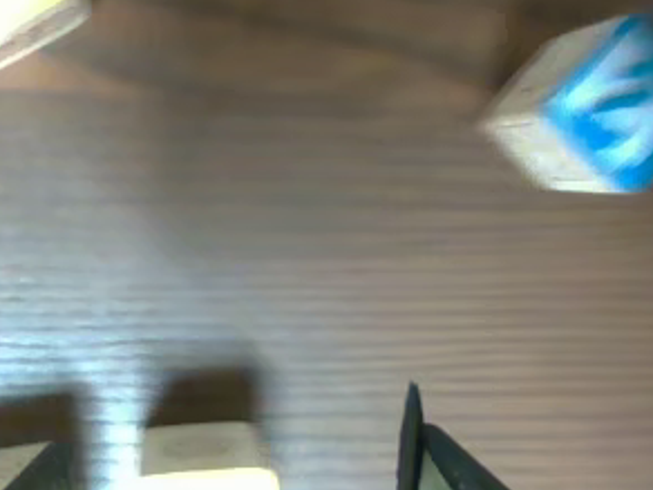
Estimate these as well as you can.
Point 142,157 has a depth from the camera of 17.6 cm.
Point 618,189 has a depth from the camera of 17.3 cm.
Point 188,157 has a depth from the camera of 17.9 cm.
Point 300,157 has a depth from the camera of 18.6 cm.
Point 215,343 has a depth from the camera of 18.5 cm.
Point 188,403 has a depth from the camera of 18.5 cm.
